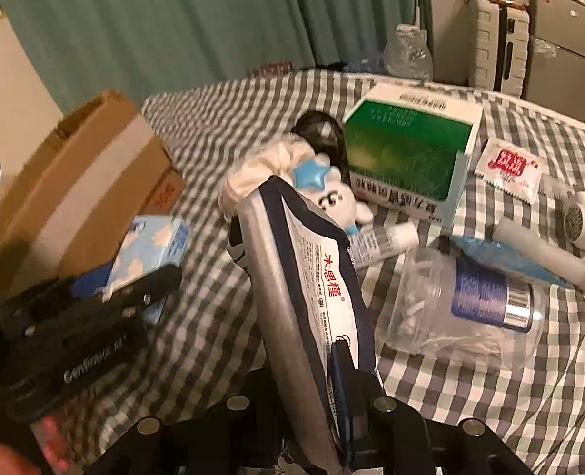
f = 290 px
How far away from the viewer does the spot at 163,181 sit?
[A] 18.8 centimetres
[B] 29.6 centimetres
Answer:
B
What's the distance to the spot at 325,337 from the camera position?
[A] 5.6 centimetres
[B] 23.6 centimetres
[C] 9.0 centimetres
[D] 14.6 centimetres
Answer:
C
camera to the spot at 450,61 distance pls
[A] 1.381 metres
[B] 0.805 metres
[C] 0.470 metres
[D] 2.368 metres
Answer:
A
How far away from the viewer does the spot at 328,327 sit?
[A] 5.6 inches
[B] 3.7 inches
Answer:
B
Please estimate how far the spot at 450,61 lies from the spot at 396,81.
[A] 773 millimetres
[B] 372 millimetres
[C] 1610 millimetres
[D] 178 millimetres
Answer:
C
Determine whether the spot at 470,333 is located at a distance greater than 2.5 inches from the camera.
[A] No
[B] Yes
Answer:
B
